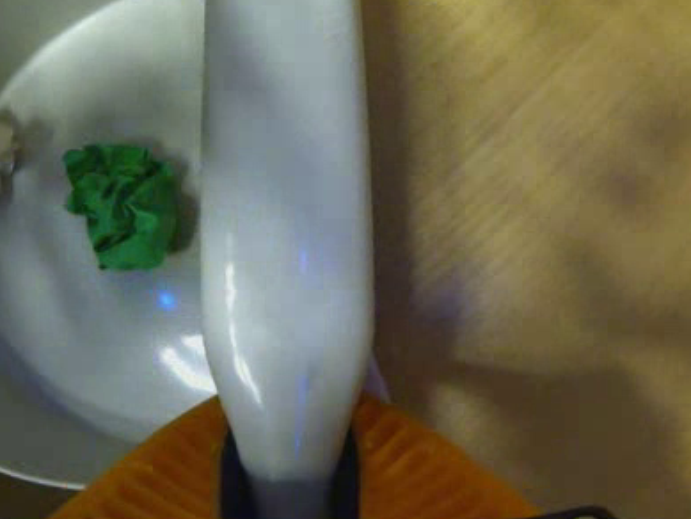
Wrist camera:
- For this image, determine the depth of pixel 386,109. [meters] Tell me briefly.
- The camera sees pixel 386,109 at a depth of 0.187m.
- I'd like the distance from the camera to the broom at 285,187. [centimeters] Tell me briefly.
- From where the picture was taken, the broom at 285,187 is about 11.7cm away.
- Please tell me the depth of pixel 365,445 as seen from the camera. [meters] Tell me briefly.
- In camera coordinates, pixel 365,445 has a depth of 0.127m.
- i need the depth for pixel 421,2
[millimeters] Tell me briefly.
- From the viewpoint of this photo, pixel 421,2 is 185mm away.
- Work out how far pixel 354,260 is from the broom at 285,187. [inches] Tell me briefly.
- Pixel 354,260 and the broom at 285,187 sit about 0.9in from each other.
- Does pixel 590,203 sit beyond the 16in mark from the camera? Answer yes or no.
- no
